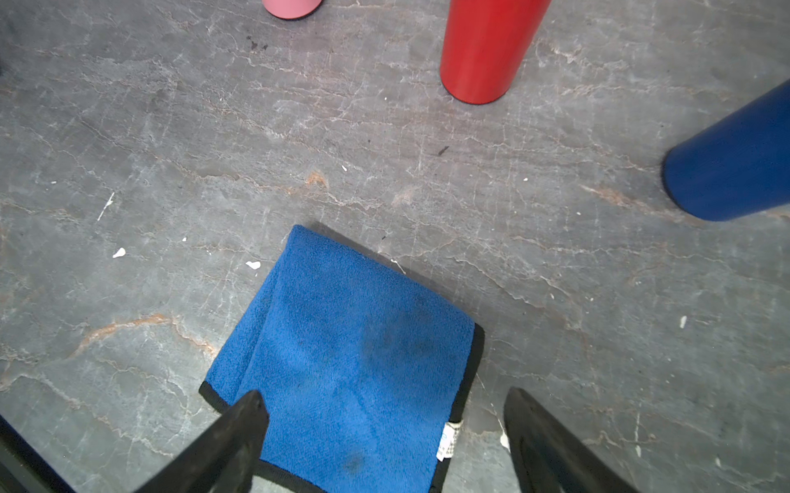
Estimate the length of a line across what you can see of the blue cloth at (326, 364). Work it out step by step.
True span ≈ 15.8 cm
Endpoints: (240, 321), (444, 423)
Span in the image = sqrt((444 - 240)^2 + (423 - 321)^2) = 228 px
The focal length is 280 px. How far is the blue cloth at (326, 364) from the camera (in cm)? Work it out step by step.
Depth = focal length * true span / span in the image = 280 * 15.8 / 228 = 19.4 cm
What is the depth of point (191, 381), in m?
0.209
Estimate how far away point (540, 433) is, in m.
0.072
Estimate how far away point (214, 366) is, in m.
0.202
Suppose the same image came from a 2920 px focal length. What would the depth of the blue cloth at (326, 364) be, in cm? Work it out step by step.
Depth = focal length * true span / span in the image = 2920 * 15.8 / 228 = 202.4 cm
